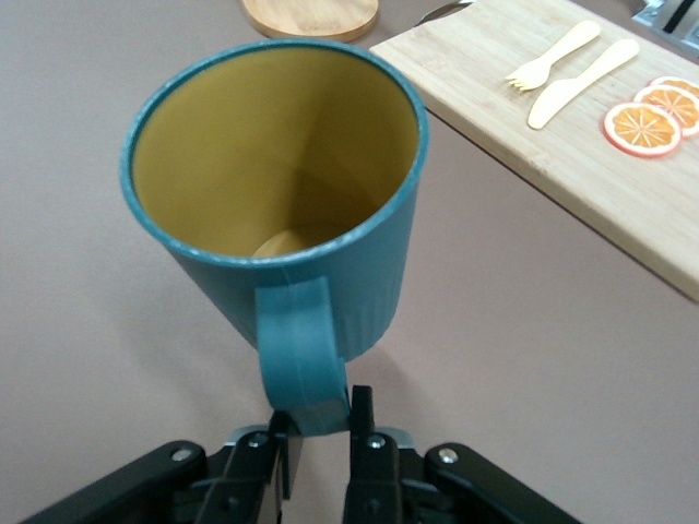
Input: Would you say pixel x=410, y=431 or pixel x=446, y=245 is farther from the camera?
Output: Between pixel x=410, y=431 and pixel x=446, y=245, the more distant from the lens is pixel x=446, y=245.
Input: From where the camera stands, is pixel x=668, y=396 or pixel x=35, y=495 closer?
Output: When pixel x=668, y=396 and pixel x=35, y=495 are compared by distance to the camera, the closer is pixel x=35, y=495.
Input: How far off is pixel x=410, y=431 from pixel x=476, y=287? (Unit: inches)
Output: Taking depth into account, pixel x=476, y=287 and pixel x=410, y=431 are 4.0 in apart.
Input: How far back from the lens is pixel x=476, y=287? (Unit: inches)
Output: Seen from the camera, pixel x=476, y=287 lies at a depth of 10.8 in.
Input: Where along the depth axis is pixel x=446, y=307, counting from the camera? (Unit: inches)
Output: The distance between the lens and pixel x=446, y=307 is 10.5 in.
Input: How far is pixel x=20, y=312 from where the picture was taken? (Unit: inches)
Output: Relative to the camera, pixel x=20, y=312 sits at a depth of 9.7 in.
